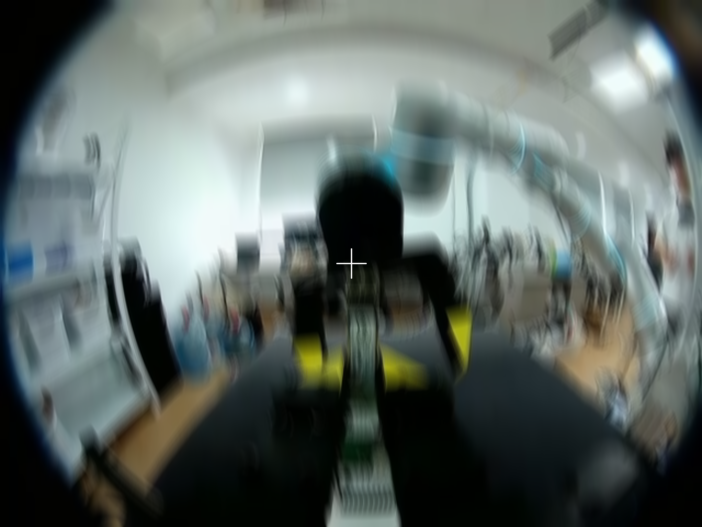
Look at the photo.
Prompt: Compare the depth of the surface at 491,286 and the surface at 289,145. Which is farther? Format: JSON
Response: {"result": "surface at 289,145"}

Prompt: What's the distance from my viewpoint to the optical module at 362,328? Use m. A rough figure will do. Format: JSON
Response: {"result_m": 0.10}

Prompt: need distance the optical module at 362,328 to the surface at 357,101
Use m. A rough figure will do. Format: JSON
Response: {"result_m": 2.76}

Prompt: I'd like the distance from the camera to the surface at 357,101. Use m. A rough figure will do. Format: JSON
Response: {"result_m": 2.10}

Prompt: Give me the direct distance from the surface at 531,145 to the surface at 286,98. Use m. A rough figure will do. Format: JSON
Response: {"result_m": 2.52}

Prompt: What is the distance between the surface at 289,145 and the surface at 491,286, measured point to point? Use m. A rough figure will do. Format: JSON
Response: {"result_m": 3.09}

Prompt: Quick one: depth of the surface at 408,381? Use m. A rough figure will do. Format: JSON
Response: {"result_m": 0.08}

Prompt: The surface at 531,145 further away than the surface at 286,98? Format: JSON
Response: {"result": false}

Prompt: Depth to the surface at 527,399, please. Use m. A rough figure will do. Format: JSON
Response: {"result_m": 0.28}

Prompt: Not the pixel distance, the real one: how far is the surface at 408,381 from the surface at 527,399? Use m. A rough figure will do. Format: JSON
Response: {"result_m": 0.38}

